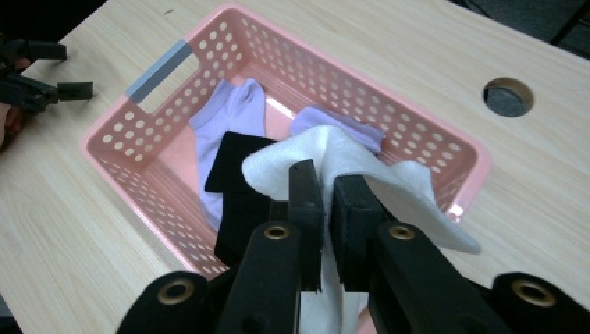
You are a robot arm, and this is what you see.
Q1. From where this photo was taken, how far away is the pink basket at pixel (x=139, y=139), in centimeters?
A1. around 32.1 centimeters

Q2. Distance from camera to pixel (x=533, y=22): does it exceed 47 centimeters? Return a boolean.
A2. true

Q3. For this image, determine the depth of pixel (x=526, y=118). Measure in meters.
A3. around 0.307 meters

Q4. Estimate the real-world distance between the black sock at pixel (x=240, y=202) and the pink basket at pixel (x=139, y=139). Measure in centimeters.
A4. around 13.3 centimeters

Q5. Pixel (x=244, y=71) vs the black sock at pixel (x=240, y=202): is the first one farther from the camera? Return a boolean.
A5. true

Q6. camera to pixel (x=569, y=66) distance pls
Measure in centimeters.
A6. around 31.9 centimeters

